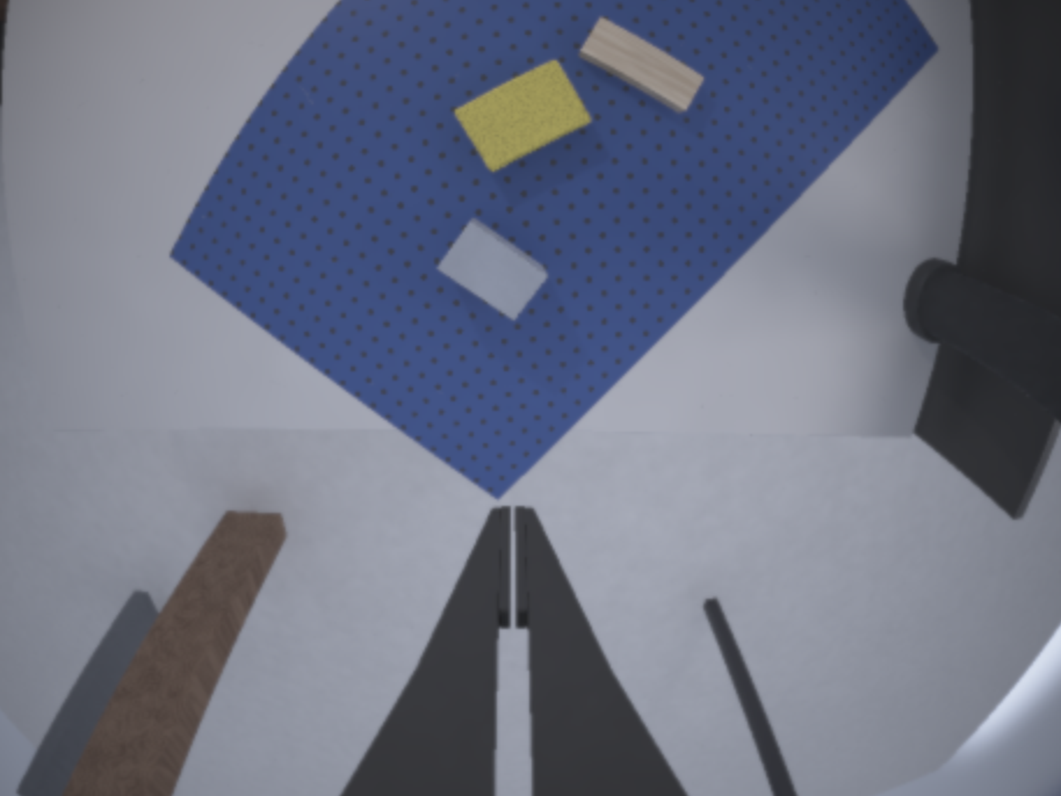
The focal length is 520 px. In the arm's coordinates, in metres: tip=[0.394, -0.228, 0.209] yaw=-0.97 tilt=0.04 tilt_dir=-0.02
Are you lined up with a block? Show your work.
Block: pixel (493, 270)
Going straight down, the gripper lands at: (504, 290)
Gap right in the picture ≈ -0.008 m
Gap up in the picture ≈ 0.015 m
Picture right, in the arm's axes = (cos(yaw), sin(yaw)) = (cos(-0.97), sin(-0.97)) = (0.565, -0.825)
Picture up, in the arm's axes = (-sin(yaw), cos(yaw)) = (0.825, 0.565)
Move = gap right × picture right + gap up × picture up = -0.008 × (0.565, -0.825) + 0.015 × (0.825, 0.565) = (0.008, 0.015) m
Target = tip + move = (0.394, -0.228) + (0.008, 0.015) = (0.402, -0.213) m
Length of the move = √(0.008² + 0.015²) = 0.017 m
Lined up (within 0.02 m)? 0.017 < 0.02, so yes
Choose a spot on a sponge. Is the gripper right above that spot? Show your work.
Sponge: pixel (523, 114)
Going straight down, the gripper lands at: (504, 290)
Gap right in the picture ≈ 0.014 m
Gap up in the picture ≈ 0.132 m
Picture right, in the arm's axes = (cos(yaw), sin(yaw)) = (cos(-0.97), sin(-0.97)) = (0.565, -0.825)
Picture up, in the arm's axes = (-sin(yaw), cos(yaw)) = (0.825, 0.565)
Move = gap right × picture right + gap up × picture up = 0.014 × (0.565, -0.825) + 0.132 × (0.825, 0.565) = (0.117, 0.063) m
Target = tip + move = (0.394, -0.228) + (0.117, 0.063) = (0.511, -0.165) m
Length of the move = √(0.117² + 0.063²) = 0.133 m
Lined up (within 0.02 m)? 0.133 ≥ 0.02, so no
